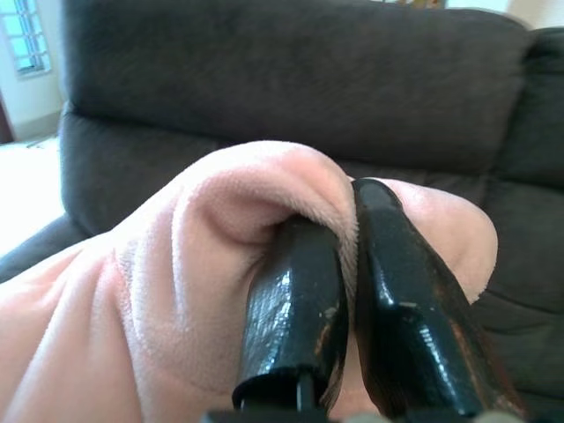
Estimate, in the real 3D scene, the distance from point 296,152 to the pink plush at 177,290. about 0.039 m
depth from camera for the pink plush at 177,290 about 0.075 m
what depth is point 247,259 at about 0.073 m
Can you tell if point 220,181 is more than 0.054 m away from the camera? yes
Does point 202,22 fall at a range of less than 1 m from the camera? yes
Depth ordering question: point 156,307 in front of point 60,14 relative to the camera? yes
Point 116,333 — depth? about 0.086 m
